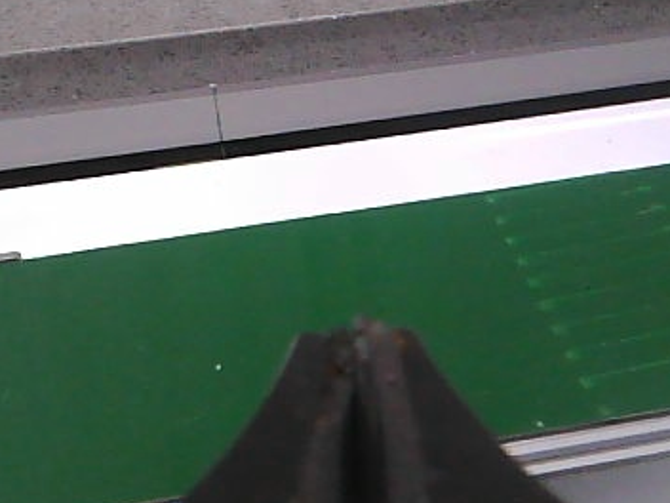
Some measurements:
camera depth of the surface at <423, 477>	3.2 inches
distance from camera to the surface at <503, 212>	17.6 inches
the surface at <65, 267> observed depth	17.1 inches
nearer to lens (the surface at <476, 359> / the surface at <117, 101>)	the surface at <476, 359>
